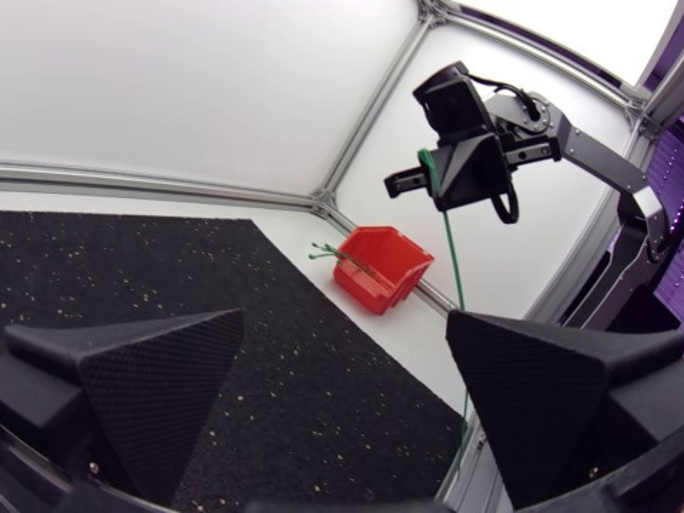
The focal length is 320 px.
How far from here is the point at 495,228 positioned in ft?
2.55

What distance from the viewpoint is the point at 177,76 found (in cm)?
47.1

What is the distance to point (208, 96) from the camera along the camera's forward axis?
1.803 feet

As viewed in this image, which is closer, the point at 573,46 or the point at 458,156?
the point at 458,156

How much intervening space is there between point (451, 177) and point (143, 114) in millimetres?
555

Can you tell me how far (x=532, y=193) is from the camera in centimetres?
71.6

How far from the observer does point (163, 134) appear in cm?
53.1

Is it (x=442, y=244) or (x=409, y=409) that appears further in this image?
(x=442, y=244)

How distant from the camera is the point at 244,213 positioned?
74.0 cm

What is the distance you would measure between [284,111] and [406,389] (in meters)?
0.66

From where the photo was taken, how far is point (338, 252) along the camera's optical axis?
614mm

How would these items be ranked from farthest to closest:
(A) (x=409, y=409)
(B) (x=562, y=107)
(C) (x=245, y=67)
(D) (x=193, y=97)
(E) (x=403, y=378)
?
(B) (x=562, y=107) > (C) (x=245, y=67) > (D) (x=193, y=97) > (E) (x=403, y=378) > (A) (x=409, y=409)

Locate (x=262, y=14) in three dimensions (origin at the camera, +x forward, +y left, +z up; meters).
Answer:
(0.498, 0.160, 0.477)

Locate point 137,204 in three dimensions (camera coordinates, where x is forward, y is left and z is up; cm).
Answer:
(51.1, 38.2, 9.0)

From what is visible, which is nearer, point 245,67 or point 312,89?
point 245,67

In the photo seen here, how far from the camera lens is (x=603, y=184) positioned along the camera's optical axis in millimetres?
605

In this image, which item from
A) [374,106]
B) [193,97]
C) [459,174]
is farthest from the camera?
[374,106]

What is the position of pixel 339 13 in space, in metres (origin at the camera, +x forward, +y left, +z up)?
(0.615, 0.006, 0.578)

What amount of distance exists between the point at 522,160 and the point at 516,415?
215mm

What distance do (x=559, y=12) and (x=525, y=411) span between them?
0.81 meters

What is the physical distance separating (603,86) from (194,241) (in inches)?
39.96

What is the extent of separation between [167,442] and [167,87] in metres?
0.61

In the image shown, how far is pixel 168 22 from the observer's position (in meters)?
0.38
